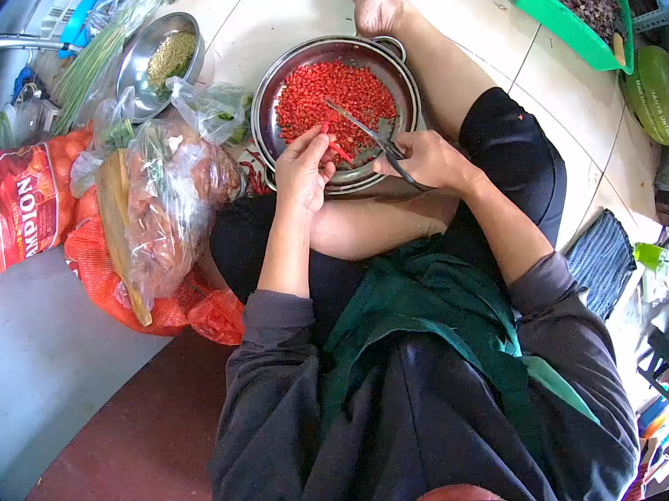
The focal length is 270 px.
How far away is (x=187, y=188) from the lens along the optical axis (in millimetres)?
373

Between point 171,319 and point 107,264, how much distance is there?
0.651 feet

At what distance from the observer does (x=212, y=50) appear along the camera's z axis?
42.0 cm

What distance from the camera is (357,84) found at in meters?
0.414

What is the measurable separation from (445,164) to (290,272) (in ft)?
0.772

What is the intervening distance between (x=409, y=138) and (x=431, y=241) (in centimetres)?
17.2

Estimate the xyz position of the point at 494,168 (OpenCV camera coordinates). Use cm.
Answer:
(20.9, -10.9, 30.4)

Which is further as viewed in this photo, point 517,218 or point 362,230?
point 362,230

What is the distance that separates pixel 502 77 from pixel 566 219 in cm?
31.4

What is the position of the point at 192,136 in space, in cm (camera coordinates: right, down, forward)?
(-24.4, -19.6, 39.2)

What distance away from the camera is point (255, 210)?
1.614 ft

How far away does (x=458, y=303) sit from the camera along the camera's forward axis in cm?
34.4

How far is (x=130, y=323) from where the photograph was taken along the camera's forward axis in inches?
17.41

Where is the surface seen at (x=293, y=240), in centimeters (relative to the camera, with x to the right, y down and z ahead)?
(-5.1, -1.2, 34.3)

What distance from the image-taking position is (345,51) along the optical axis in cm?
38.6

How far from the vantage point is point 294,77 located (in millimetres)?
414

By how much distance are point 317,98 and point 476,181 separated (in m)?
0.299

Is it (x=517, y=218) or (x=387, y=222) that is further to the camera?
(x=387, y=222)

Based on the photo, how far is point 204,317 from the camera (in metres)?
0.518

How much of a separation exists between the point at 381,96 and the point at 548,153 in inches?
11.34

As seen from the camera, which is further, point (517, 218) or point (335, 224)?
point (335, 224)
